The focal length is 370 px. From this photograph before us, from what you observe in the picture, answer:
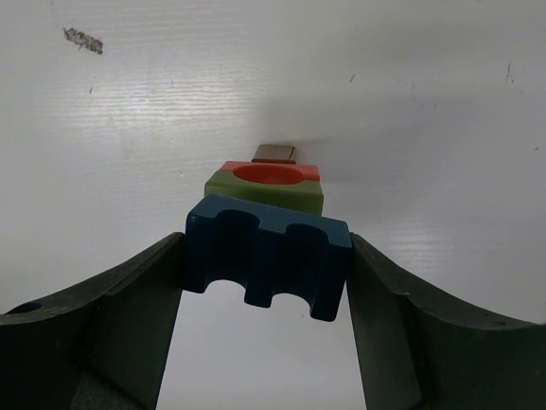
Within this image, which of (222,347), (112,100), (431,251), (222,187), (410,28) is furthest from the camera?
(222,347)

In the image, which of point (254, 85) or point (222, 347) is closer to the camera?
point (254, 85)

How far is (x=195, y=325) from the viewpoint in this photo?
35.2cm

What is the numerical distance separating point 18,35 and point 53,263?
7.54 inches

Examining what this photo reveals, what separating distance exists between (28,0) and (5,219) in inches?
7.14

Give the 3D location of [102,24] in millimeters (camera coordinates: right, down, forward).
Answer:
(-128, -135, 274)

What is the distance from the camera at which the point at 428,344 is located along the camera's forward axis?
0.214 ft

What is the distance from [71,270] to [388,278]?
1.070ft

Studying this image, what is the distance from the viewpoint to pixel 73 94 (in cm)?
29.1

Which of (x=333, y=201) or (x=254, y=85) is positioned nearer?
(x=254, y=85)

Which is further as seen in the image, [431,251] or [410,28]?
[431,251]

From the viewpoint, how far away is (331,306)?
0.134 m

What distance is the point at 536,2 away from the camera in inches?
10.04

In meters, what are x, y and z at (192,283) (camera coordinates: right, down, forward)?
(-0.029, 0.028, 0.136)

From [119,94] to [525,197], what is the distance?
33.8 centimetres

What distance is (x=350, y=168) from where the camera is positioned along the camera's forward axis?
0.980 feet

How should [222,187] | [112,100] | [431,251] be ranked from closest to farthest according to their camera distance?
1. [222,187]
2. [112,100]
3. [431,251]

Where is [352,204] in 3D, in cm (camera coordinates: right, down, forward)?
(6.6, -0.1, 30.8)

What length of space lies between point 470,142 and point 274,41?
0.563ft

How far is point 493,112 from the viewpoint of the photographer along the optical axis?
28.0 centimetres

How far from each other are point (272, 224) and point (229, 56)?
0.190 meters

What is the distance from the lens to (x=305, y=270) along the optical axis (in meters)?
0.139

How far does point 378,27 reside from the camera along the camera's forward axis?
266 mm
